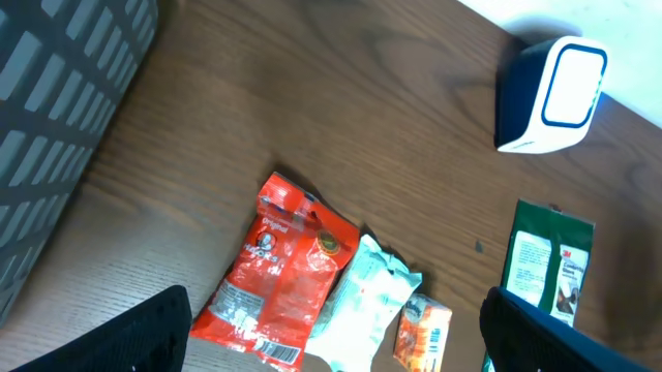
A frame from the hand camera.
**Question:** Vertically, in the gripper's view, how far is the small orange box at pixel (x=426, y=314) from the jaws' center line?
**Answer:** 7.5 in down

**Question:** State whether the small orange box at pixel (x=426, y=314) appears left or right of the gripper.
**Answer:** right

**Question:** How do I reposition the tool tip sideways and up or down so it's aimed at the red stick packet at pixel (x=259, y=318)?
**Answer:** 2.6 in to the left, 6.4 in down

